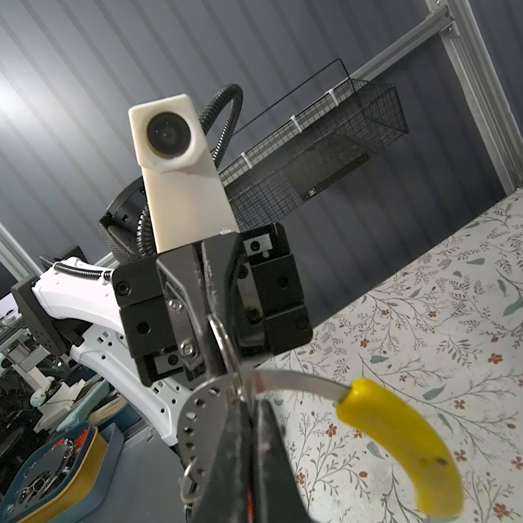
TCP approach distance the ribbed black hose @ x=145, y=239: 150 mm
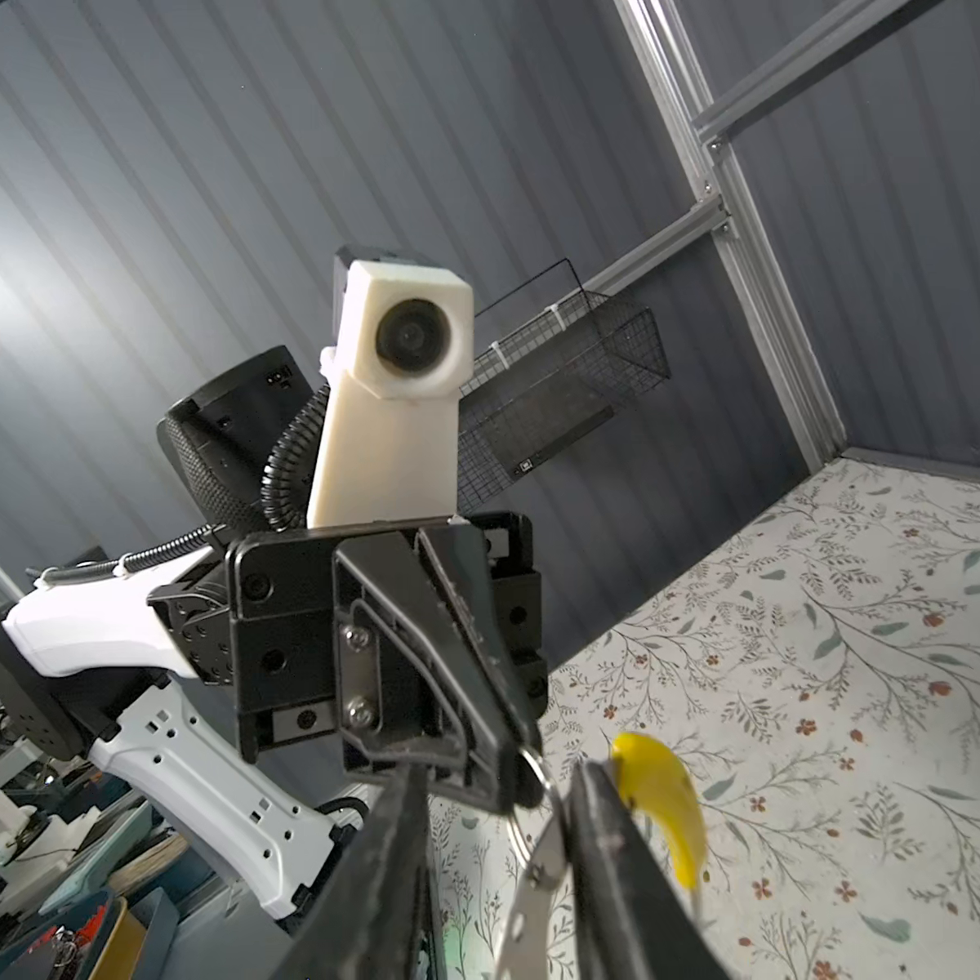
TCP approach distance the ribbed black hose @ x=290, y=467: 127 mm
